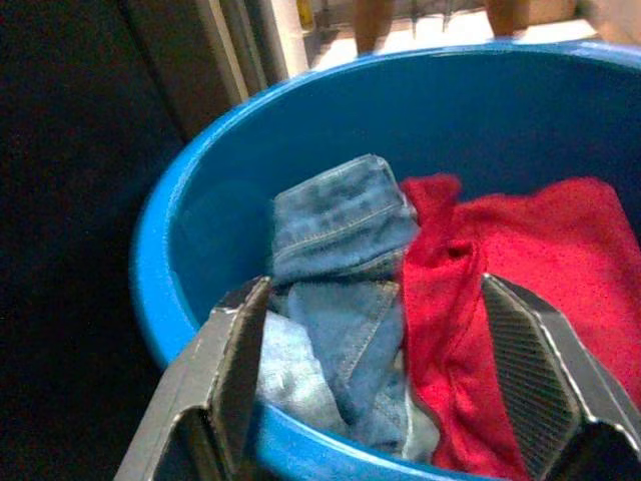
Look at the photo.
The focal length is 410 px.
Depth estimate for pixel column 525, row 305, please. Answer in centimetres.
Estimated at 9.0 cm.
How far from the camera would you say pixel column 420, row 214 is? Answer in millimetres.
That's 299 mm.
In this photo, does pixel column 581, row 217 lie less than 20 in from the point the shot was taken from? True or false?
true
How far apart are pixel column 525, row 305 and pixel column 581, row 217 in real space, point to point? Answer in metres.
Just about 0.211 m.
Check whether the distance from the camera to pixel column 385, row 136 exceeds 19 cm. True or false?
true
